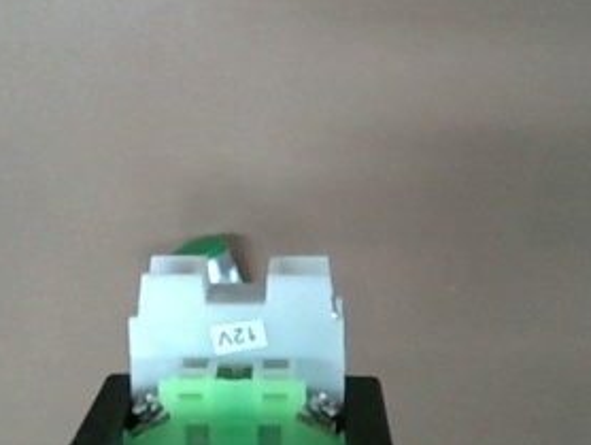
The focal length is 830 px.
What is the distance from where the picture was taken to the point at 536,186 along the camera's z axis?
1.122ft

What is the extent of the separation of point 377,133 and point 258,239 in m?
0.07

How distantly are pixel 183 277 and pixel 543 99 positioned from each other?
0.23 metres

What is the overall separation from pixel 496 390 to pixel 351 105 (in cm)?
14.3

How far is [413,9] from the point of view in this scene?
12.60 inches

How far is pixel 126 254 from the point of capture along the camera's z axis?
354 millimetres

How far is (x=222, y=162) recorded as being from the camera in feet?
1.12

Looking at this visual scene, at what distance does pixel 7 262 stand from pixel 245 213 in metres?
0.10

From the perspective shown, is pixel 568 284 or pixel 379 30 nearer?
pixel 379 30

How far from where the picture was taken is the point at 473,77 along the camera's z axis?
328 millimetres

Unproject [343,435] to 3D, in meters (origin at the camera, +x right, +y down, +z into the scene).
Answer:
(0.008, 0.036, 0.144)

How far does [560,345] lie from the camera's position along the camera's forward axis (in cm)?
36.4

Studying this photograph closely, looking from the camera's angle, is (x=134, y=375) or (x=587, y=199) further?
(x=587, y=199)

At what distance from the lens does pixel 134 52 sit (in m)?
0.33

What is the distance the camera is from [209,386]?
0.464ft

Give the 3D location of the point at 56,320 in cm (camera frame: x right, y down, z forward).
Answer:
(-10.4, 4.2, 36.4)

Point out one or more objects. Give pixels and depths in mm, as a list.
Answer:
- red button (239, 439): 142 mm
